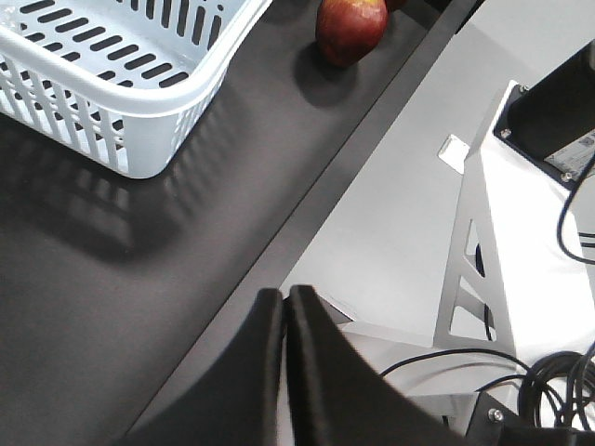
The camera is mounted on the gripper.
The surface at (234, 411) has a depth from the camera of 6.6 cm.
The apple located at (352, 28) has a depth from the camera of 46.6 cm.
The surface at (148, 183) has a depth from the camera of 40.2 cm.
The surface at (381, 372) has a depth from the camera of 35.7 cm.
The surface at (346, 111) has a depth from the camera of 50.4 cm.
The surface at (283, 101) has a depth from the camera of 48.5 cm.
